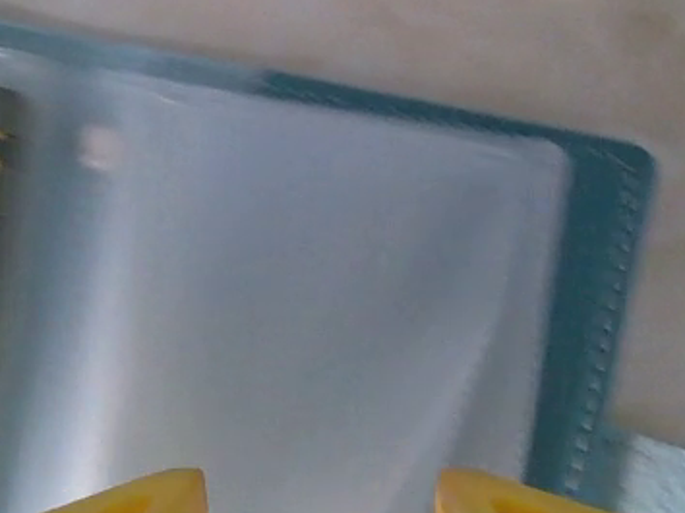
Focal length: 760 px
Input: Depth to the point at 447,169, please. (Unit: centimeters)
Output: 10.6
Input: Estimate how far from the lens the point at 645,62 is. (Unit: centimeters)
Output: 11.4
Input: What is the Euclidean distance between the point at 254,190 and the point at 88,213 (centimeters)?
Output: 2.3
